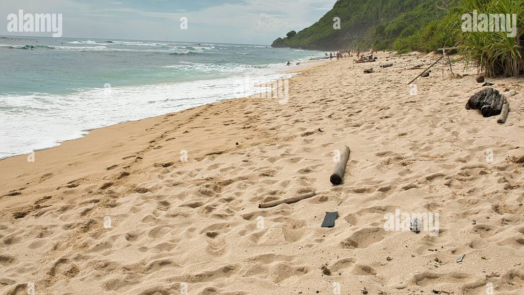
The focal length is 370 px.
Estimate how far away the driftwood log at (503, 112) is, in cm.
603.5
